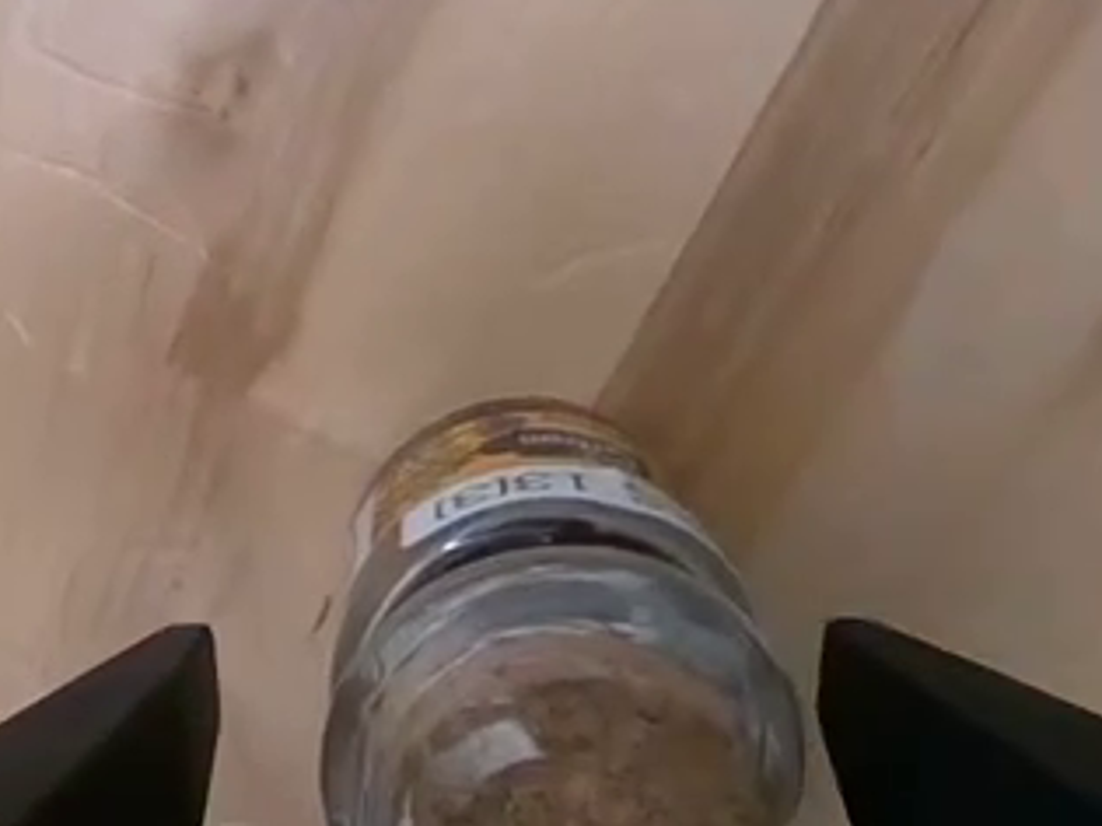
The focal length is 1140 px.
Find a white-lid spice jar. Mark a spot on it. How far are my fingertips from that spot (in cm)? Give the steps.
Where the fingertips would meet: at (502, 678), depth ≈ 11.0 cm
White-lid spice jar: at (564, 726), depth ≈ 8.5 cm
Ahead = object depth − fingertip depth = 8.5 − 11.0 = -2.5 cm
Right of the fingertips ≈ 0.2 cm
Down from the fingertips ≈ -0.1 cm
Distance = √(ahead² + right² + down²) = √((-2.5)² + 0.2² + (-0.1)²) = 2.5 cm
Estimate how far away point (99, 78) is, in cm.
12.2
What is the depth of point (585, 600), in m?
0.088
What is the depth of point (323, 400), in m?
0.133
